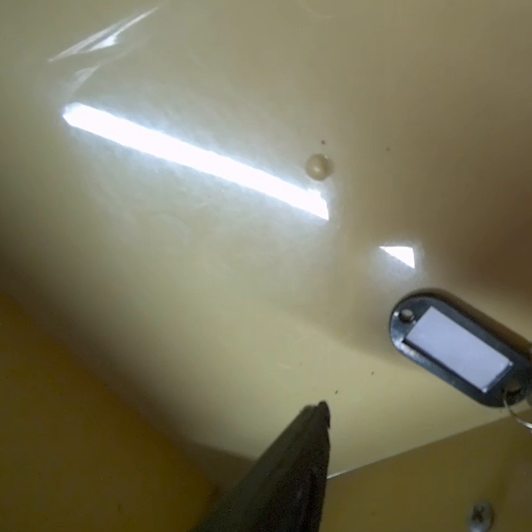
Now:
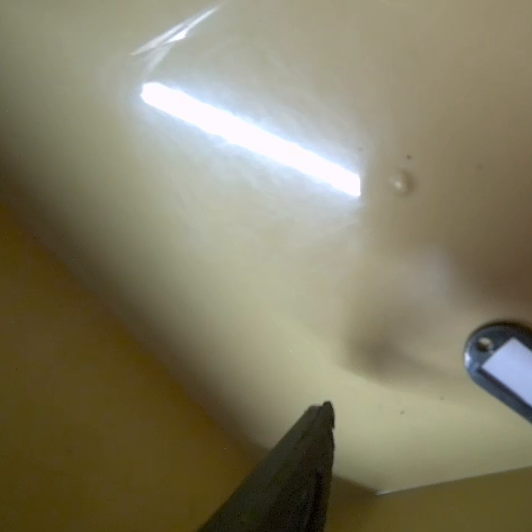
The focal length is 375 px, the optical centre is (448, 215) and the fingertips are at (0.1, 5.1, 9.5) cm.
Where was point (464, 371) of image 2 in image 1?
[391, 343]
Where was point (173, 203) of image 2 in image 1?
[94, 197]
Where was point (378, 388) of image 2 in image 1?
[310, 370]
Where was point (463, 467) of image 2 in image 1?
[400, 442]
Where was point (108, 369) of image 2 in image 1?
[19, 370]
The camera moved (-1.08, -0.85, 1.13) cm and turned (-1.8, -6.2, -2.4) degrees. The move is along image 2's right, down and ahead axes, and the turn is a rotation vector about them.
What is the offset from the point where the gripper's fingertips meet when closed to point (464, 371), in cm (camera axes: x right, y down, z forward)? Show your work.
In image 1: (391, 343)
Lens distortion: small
Without the rotation = (391, 343) rotated by (1.8, 6.2, 2.4) degrees = (427, 327)
Shift in y = 327 - 371 = -44 px
Pixels from centre = 327 - 215 = 112 px
Depth = (focal length * move down - pixels from centre * move ahead) / shift = (375 * (-0.85) - 112 * 1.13) / (-44) = (-318.75 - 126.56) / (-44) = -445.31 / (-44) = 10.1 cm
Right of the camera ≈ 0.4 cm
Down from the camera ≈ 3.9 cm
From the fingertips = (right, down, depth) - fingertips = (0.4, 3.9, 10.1) - (0.1, 5.1, 9.5) = (0.3, -1.2, 0.6) cm
Would the fingertips close on that exact spot? maybe
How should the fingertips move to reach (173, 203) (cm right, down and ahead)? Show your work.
In image 1: (94, 197)
Lens distortion: small
Without the rotation = (94, 197) rotated by (1.8, 6.2, 2.4) degrees = (164, 175)
Shift in y = 175 - 203 = -28 px
Pixels from centre = 175 - 215 = -40 px
Depth = (focal length * move down - pixels from centre * move ahead) / shift = (375 * (-0.85) - (-40) * 1.13) / (-28) = (-318.75 - (-45.2)) / (-28) = -273.55 / (-28) = 9.8 cm
Right of the camera = (x - centre x) * depth / focal length = (173 - 448) * 9.8 / 375 = -7.2 cm
Down from the camera = (y - centre y) * depth / focal length = (203 - 215) * 9.8 / 375 = -0.3 cm
From the fingertips = (right, down, depth) - fingertips = (-7.2, -0.3, 9.8) - (0.1, 5.1, 9.5) = (-7.3, -5.4, 0.3) cm
Would the fingertips close on that exact spot? no
